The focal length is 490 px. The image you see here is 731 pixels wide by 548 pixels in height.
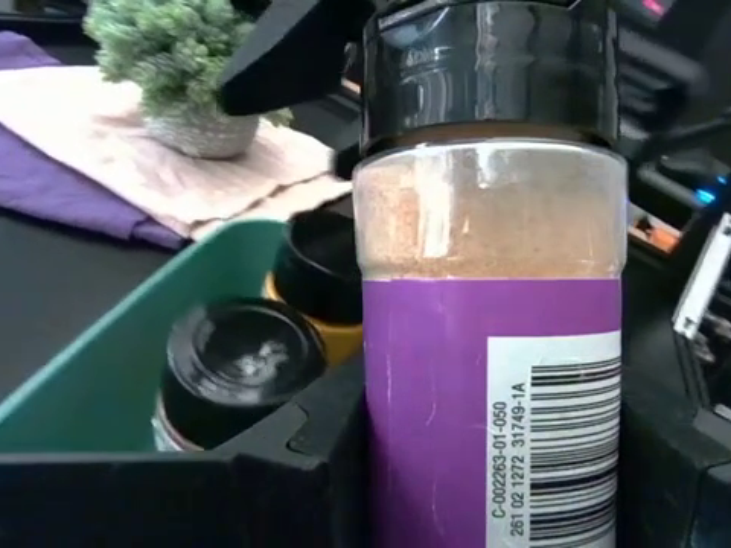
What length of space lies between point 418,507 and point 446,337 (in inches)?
1.00

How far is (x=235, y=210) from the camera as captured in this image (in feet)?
1.26

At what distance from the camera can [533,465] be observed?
0.07 meters

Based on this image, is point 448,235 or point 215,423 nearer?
point 448,235

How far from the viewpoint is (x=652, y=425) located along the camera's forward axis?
0.203ft

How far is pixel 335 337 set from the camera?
0.629ft

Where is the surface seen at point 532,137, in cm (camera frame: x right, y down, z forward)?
(2.3, -1.9, 6.6)

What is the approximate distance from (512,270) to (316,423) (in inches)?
1.34

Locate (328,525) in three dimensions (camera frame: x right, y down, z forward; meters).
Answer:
(-0.004, 0.031, 0.062)

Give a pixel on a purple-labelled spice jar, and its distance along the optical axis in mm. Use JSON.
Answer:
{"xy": [491, 305], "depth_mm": 65}

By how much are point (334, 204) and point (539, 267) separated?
0.41 meters

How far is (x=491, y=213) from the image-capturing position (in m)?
0.07

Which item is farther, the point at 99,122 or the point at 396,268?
the point at 99,122

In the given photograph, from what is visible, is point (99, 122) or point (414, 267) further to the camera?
point (99, 122)

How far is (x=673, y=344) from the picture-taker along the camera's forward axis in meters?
0.47

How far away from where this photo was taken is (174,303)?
8.12 inches

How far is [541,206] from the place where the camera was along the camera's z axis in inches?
2.54
